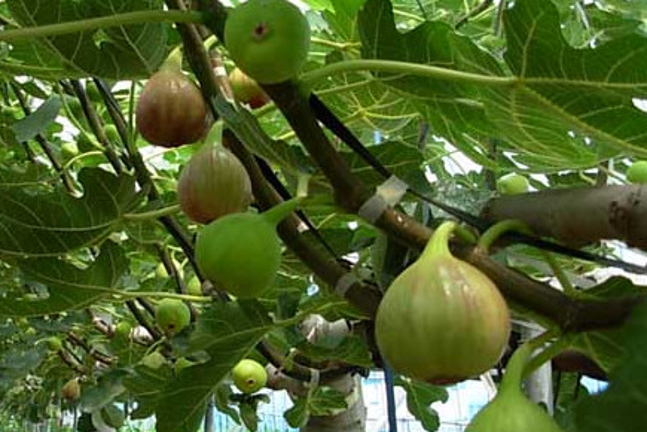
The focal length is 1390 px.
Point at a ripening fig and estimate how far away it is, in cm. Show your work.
Location: (442, 318)
Edges: (442, 224), (442, 383)
Size in the image = 383 - 224 = 159 px
Actual size ≈ 7.6 cm
Depth = focal length · actual size / size in the image = 1390 · 7.6 / 159 = 66.4 cm
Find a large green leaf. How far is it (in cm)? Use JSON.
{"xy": [37, 215], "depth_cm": 104.9}
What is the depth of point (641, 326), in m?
0.556
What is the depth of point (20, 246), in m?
1.083
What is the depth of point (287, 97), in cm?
75.1
